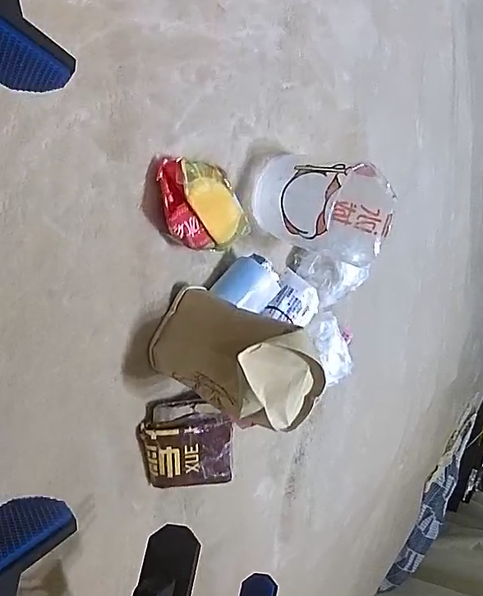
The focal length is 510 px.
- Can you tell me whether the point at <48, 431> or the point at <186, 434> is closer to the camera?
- The point at <48, 431>
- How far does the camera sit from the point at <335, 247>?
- Around 31.8 centimetres
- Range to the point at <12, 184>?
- Around 19.8 centimetres
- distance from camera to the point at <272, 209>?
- Around 32.2 centimetres
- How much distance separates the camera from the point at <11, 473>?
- Around 23.4 centimetres
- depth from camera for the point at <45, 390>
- Around 23.8 centimetres
